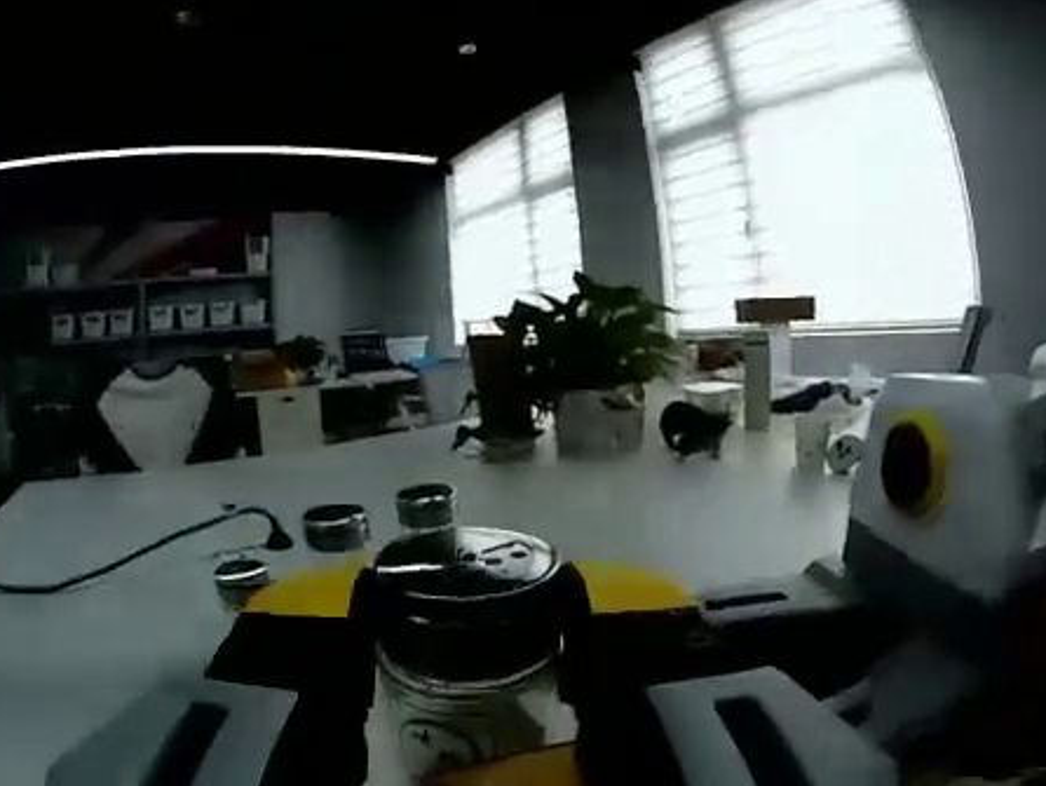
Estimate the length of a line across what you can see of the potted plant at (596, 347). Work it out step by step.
Physical size: about 33.2 cm
Endpoints: (573, 293), (638, 444)
Apparent size = sqrt((638 - 573)^2 + (444 - 293)^2) = 164 px
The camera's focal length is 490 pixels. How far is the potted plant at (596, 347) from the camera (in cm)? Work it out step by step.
Depth = focal length * physical size / apparent size = 490 * 33.2 / 164 = 99.2 cm
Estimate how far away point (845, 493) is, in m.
0.53
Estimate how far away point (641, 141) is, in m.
2.56
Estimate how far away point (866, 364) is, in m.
1.65
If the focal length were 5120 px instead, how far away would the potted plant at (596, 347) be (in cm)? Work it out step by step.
Depth = focal length * physical size / apparent size = 5120 * 33.2 / 164 = 1036.5 cm
